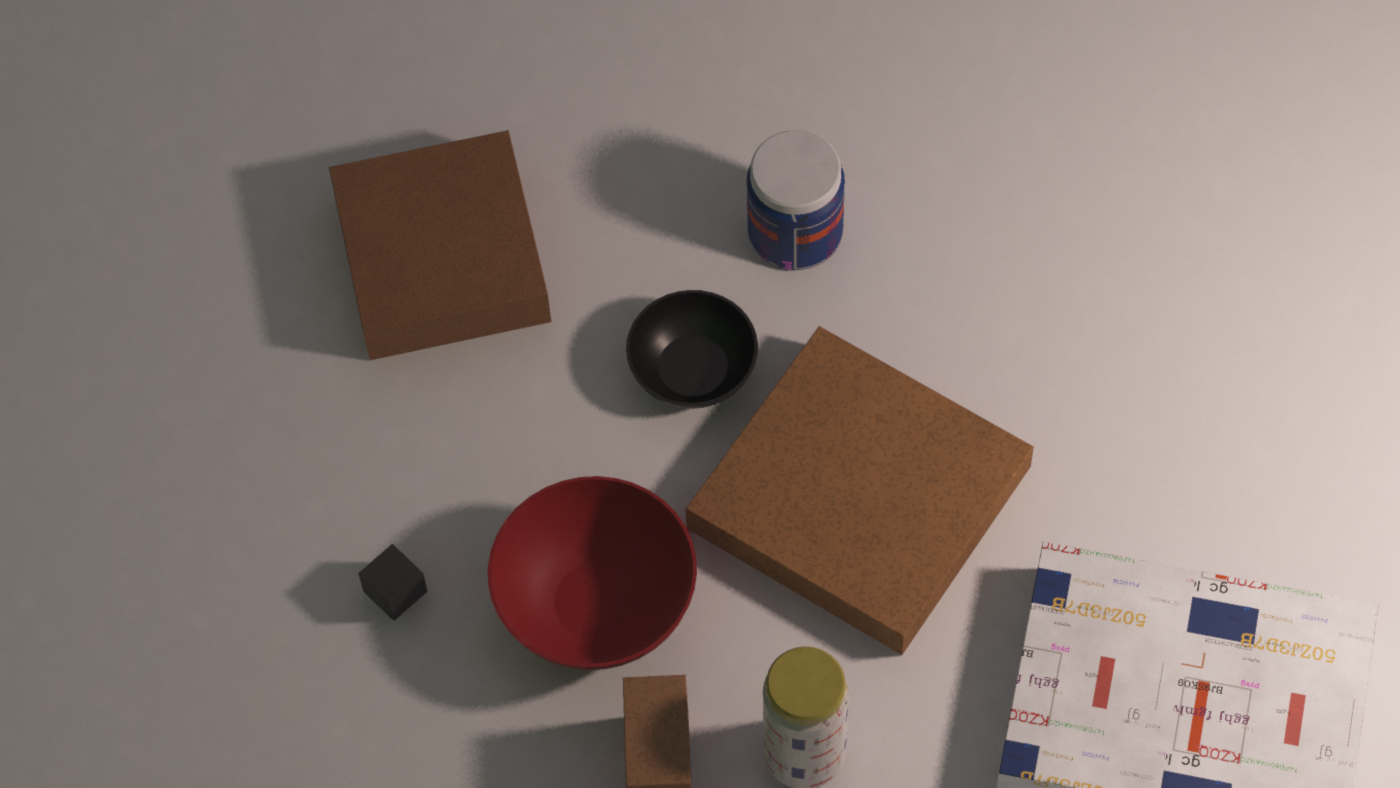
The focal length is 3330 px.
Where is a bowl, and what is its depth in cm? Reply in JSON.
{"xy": [592, 572], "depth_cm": 275.9}
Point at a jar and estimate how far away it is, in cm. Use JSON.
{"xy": [795, 200], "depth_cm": 279.9}
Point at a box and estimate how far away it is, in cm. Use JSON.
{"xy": [859, 489], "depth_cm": 274.9}
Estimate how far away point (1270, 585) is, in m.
2.685
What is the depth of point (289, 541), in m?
2.782
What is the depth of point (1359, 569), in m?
2.749
